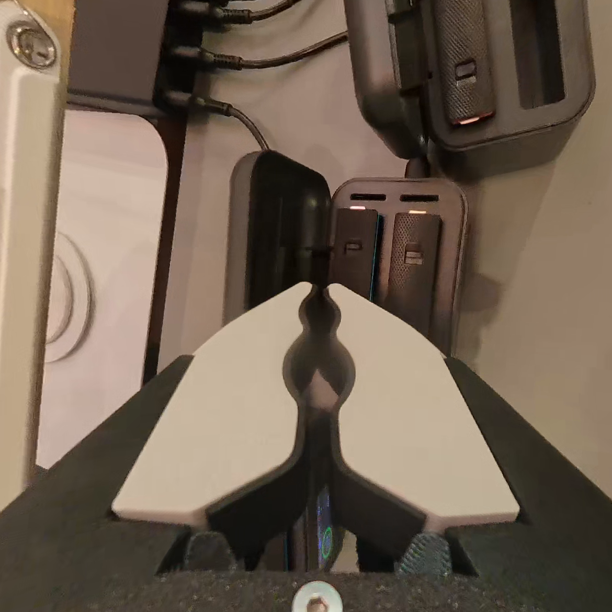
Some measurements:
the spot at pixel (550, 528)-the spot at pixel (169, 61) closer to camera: spot at pixel (550, 528)
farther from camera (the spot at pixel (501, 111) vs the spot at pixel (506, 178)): spot at pixel (506, 178)
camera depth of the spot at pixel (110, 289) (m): 0.255
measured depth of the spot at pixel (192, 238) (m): 0.236
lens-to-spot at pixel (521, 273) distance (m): 0.173
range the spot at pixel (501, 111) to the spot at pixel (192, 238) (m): 0.163
